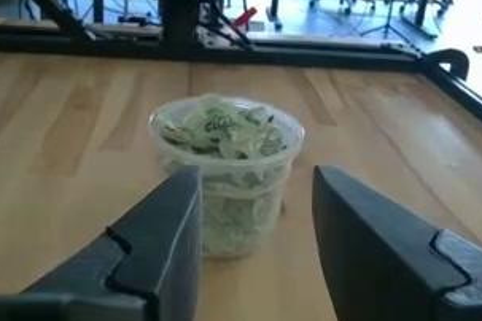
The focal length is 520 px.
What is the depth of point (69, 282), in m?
0.061
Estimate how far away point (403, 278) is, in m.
0.066
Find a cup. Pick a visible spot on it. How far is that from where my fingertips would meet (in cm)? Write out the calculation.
Where the fingertips would meet: at (270, 195), depth ≈ 10.9 cm
Cup: at (226, 172), depth ≈ 30.7 cm
Ahead = object depth - fingertip depth = 30.7 - 10.9 = 19.8 cm
Right of the fingertips ≈ -0.7 cm
Down from the fingertips ≈ 2.0 cm
Straight-line distance = √(ahead² + right² + down²) = √(19.8² + (-0.7)² + 2.0²) = 19.9 cm
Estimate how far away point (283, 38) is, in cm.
81.1
